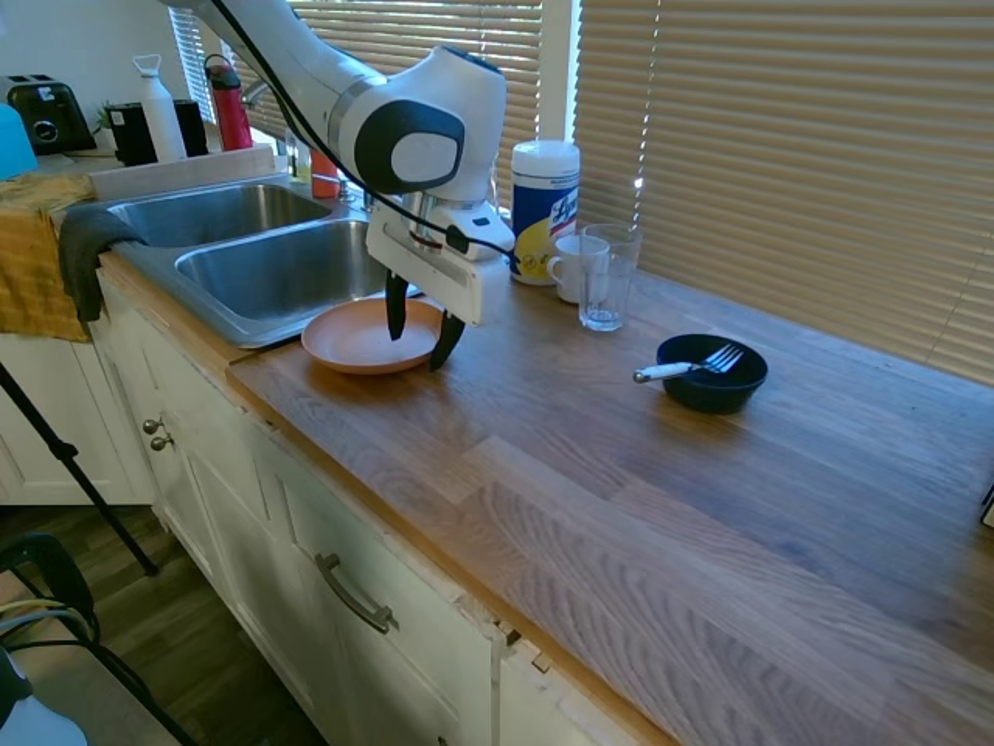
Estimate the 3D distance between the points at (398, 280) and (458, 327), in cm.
9.8
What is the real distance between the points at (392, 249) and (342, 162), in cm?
17.3
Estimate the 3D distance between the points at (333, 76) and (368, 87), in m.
0.049
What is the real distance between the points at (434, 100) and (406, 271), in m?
0.214
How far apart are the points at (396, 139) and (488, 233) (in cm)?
14.4
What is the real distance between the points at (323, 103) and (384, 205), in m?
0.166
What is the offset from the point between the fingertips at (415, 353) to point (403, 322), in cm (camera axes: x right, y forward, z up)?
-1.7, 0.7, 3.9
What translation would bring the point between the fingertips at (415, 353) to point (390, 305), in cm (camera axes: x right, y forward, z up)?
-2.9, -1.2, 5.9
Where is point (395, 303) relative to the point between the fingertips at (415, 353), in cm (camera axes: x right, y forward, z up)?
-2.2, -1.9, 6.0
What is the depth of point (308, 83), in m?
0.552
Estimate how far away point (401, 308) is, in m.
0.753
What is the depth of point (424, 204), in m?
0.612
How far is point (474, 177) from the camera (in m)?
0.605
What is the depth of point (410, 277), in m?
0.697
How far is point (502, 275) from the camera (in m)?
0.637
